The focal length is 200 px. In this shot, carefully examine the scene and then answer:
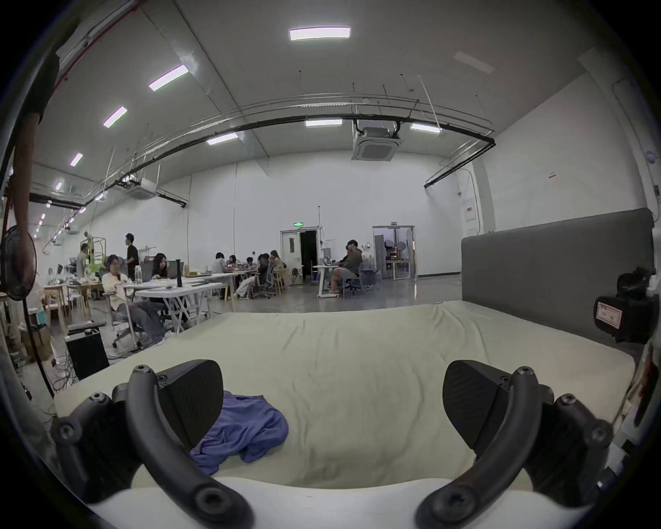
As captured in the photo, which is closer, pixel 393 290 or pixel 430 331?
pixel 430 331

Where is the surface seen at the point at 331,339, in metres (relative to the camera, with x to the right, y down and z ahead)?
(0.003, 0.356, 0.897)

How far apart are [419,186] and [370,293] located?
17.038 feet

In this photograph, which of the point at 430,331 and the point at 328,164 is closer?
the point at 430,331

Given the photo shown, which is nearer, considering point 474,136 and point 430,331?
point 430,331

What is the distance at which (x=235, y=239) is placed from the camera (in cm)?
709.7

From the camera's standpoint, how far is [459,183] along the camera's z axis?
691.0cm

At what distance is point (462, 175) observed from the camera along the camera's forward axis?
6630 mm

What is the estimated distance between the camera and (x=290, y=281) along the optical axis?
7.072 metres

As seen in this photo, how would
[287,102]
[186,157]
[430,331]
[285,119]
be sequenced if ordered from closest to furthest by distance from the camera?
[430,331] → [285,119] → [287,102] → [186,157]

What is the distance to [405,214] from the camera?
7.168m

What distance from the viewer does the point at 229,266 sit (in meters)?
4.539

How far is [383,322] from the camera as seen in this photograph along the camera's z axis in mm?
1093

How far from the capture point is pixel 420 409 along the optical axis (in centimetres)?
36.7

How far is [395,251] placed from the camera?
289.93 inches

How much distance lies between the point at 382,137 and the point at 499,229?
19.780 feet

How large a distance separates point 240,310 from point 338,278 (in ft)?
7.323

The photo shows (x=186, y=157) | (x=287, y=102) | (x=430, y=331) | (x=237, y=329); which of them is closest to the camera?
(x=430, y=331)

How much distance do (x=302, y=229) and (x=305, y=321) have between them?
6.248 m

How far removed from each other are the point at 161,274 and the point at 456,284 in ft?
22.337

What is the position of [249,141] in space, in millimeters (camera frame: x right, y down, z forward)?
(-2589, -3970, 5125)

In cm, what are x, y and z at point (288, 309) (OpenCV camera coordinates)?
(-80.1, 83.2, 359.1)

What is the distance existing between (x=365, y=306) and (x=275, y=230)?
495.0cm
